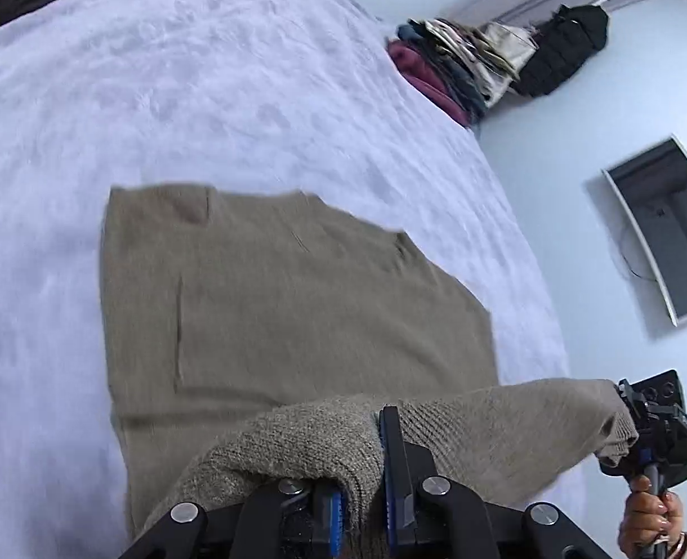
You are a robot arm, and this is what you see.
What's the depth to pixel x=369, y=169? -> 44.7cm.
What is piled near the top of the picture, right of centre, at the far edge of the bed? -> It is a pile of clothes or fabric in several colours.
For the log: distance between pixel x=82, y=209 and the beige knit sweater at pixel x=272, y=310? -> 17.6cm.
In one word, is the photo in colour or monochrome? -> Colour
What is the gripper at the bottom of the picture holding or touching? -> Part of a beige knit garment
Depth estimate for the beige knit sweater at pixel x=272, y=310, please. -> 27.0cm.
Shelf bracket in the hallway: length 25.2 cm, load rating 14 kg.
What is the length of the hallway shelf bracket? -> 25.2 cm
